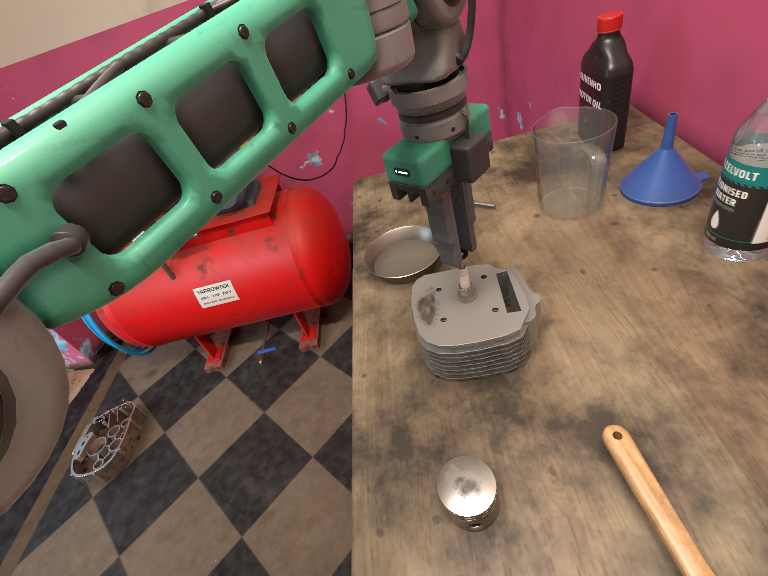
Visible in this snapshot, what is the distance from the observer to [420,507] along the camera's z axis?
429 millimetres

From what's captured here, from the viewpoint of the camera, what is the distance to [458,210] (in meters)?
0.451

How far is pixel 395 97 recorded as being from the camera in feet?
1.140

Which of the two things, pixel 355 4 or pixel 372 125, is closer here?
pixel 355 4

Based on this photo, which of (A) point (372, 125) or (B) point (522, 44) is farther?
(A) point (372, 125)

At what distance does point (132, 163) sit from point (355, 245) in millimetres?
646

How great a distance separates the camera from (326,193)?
2.214 metres

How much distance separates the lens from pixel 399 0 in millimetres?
250

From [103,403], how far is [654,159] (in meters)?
2.377

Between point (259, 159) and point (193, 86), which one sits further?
point (259, 159)

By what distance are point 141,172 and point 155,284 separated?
1652 mm

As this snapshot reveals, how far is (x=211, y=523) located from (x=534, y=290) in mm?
1416

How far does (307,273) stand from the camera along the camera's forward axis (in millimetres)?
1561

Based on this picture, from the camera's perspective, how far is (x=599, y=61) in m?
0.719

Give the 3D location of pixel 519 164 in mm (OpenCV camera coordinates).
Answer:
(283, -258, 859)

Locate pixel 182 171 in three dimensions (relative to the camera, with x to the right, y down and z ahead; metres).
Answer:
(-0.083, -0.048, 0.170)

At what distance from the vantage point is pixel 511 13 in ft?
5.213

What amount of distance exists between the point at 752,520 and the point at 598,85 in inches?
26.77

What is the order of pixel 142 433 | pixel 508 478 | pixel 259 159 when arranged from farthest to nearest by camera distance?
pixel 142 433
pixel 508 478
pixel 259 159

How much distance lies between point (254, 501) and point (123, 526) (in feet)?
1.703

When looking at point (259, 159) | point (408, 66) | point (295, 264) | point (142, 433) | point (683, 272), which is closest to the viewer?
point (259, 159)

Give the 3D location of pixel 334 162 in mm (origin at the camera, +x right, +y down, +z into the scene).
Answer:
(-253, -640, 2100)

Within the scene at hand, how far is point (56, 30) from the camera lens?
1.664m
